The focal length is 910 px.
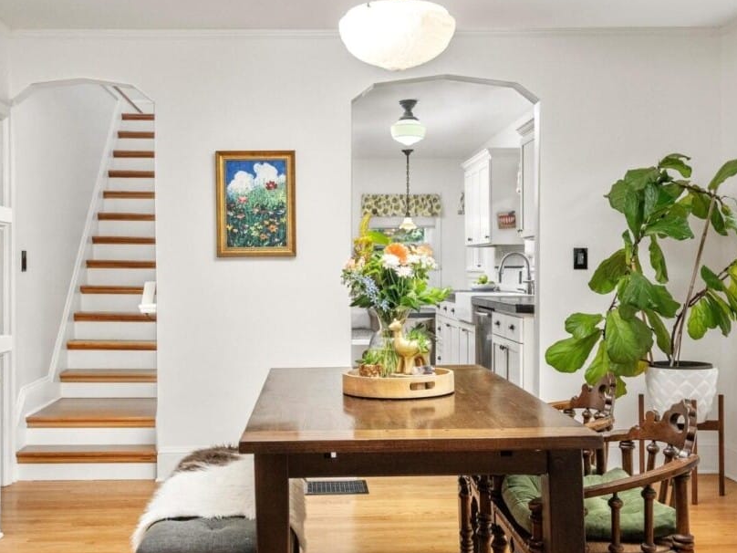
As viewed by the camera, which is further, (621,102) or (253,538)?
(621,102)

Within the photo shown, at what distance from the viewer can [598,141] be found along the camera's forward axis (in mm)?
5221

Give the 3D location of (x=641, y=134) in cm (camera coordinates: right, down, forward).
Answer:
(155, -81, 524)

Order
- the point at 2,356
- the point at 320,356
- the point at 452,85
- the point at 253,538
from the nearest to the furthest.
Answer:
the point at 253,538 < the point at 2,356 < the point at 320,356 < the point at 452,85

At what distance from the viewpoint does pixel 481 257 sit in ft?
33.8

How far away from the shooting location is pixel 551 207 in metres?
5.19

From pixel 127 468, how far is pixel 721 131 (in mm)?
3873

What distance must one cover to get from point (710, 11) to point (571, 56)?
75 centimetres

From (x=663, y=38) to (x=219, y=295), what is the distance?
292cm

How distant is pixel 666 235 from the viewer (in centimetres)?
462

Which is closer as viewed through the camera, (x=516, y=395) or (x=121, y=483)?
(x=516, y=395)

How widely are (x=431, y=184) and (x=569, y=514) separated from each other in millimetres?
9065

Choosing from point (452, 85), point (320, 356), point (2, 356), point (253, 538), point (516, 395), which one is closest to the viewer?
point (253, 538)

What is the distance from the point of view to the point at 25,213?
208 inches

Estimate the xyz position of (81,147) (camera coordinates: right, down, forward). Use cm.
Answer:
(-213, -96, 661)

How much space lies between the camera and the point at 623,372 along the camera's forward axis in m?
4.51

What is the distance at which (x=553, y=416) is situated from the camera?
2.54 meters

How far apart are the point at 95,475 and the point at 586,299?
2957mm

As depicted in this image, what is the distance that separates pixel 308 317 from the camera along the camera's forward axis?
16.8 ft

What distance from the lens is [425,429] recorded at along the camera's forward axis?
7.58 feet

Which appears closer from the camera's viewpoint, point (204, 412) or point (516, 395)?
point (516, 395)

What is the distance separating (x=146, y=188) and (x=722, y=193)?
4393mm

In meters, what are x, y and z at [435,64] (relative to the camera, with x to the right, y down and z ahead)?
(0.37, -1.20, 5.14)
